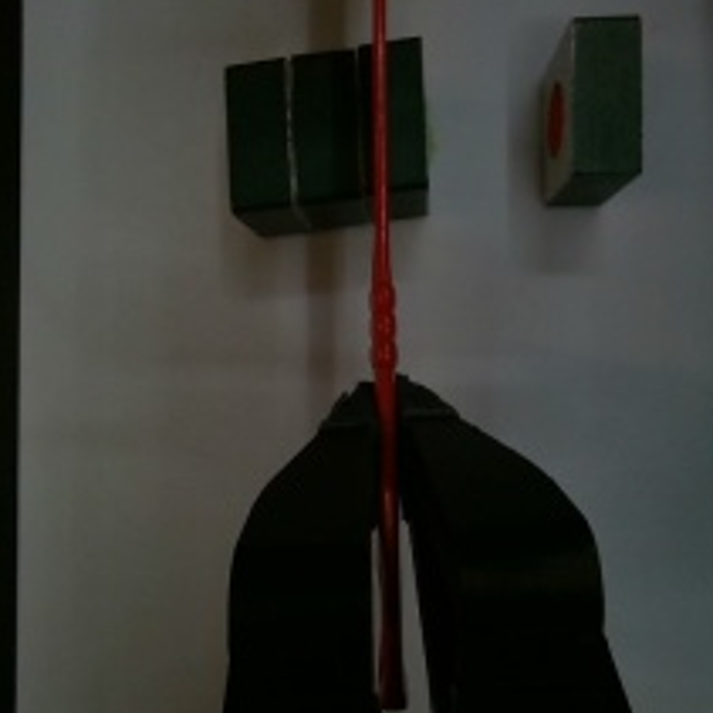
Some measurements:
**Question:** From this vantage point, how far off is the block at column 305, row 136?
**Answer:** Approximately 16.7 centimeters.

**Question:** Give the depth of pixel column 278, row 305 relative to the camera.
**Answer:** Approximately 20.6 centimeters.

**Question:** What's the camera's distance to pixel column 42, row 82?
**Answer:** Roughly 21.6 centimeters.

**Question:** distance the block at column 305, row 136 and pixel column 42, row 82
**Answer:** About 12.9 centimeters, straight-line.

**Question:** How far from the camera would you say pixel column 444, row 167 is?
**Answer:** It's about 20.0 centimeters away.

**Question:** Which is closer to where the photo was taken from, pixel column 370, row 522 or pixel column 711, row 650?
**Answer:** Pixel column 370, row 522 is nearer.

